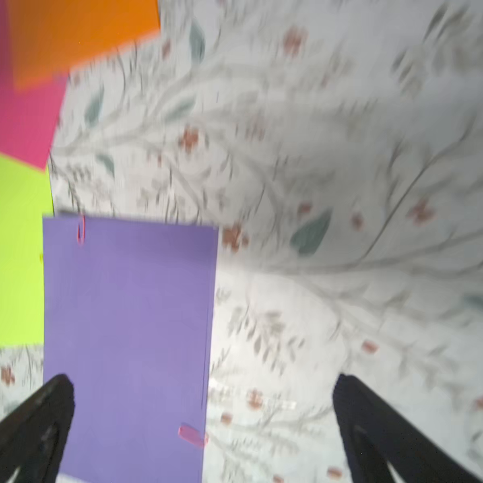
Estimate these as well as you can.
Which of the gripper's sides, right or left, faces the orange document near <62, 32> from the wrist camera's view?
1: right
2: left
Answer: 2
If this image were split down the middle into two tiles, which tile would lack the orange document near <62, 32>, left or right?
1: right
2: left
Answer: 1
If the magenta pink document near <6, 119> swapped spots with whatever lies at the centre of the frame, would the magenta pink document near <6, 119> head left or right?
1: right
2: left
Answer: 1
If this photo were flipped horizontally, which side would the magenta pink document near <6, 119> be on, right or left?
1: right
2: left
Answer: 1
